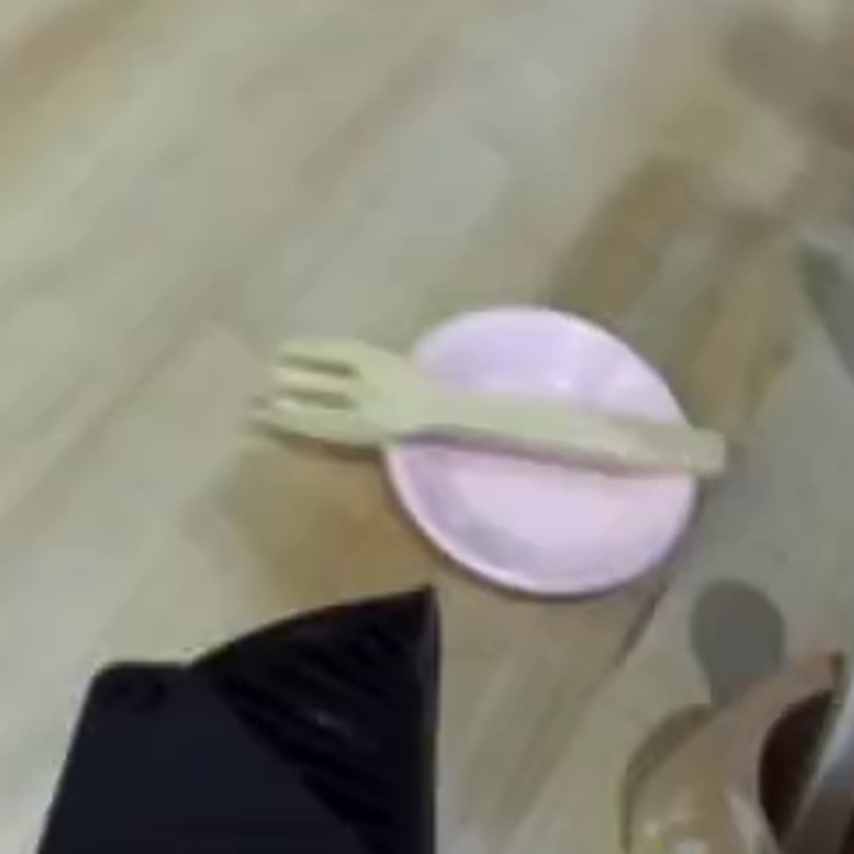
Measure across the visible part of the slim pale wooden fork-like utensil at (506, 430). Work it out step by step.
Real size ≈ 11.3 cm
Opposite edges: (269, 376), (712, 478)
Size in pixels = √((712 − 269)² + (478 − 376)²) = 455 px
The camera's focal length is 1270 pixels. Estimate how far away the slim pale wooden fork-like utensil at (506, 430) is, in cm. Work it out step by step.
Depth = focal length × real size ÷ size in pixels = 1270 × 11.3 ÷ 455 = 31.5 cm
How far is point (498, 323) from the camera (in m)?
0.330
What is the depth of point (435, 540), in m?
0.303
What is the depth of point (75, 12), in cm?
35.9
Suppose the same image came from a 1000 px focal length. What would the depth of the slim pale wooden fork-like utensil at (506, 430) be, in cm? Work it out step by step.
Depth = focal length × real size ÷ size in pixels = 1000 × 11.3 ÷ 455 = 24.8 cm
